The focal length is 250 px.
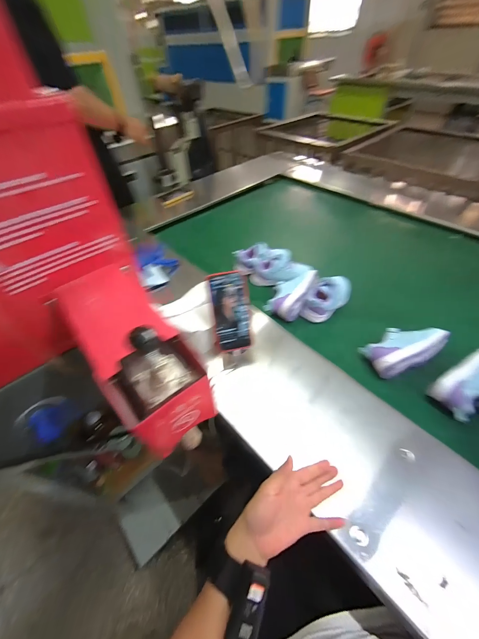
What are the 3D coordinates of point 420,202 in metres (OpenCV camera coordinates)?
(0.821, -0.531, 1.150)

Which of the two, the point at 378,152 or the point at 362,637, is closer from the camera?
the point at 362,637

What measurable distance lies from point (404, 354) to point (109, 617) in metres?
1.16

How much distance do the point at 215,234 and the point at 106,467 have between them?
0.89 meters

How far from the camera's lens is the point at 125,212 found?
1233 mm

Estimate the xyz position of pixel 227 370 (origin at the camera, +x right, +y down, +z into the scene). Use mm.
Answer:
(-24, 105, 527)

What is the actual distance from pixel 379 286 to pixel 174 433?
1195mm

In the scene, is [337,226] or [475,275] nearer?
[475,275]

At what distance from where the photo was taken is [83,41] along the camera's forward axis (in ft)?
4.34

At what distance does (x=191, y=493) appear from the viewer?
2.946 ft

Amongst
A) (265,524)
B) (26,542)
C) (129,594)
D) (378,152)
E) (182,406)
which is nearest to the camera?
(182,406)

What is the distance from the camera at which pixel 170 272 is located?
0.77 meters

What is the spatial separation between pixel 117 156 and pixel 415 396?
145.9cm

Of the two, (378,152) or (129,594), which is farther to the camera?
(378,152)

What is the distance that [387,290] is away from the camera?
1.15m

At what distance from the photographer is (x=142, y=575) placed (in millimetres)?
838

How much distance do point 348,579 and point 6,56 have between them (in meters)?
0.72

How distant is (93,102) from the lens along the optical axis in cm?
92.7

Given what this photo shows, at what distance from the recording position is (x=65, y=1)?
1216 mm

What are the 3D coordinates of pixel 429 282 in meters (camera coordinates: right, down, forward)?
(0.775, -0.150, 1.033)

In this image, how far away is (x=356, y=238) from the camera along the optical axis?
1.13 metres

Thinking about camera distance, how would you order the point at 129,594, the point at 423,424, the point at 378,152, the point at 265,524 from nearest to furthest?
1. the point at 265,524
2. the point at 423,424
3. the point at 129,594
4. the point at 378,152

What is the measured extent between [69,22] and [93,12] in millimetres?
227
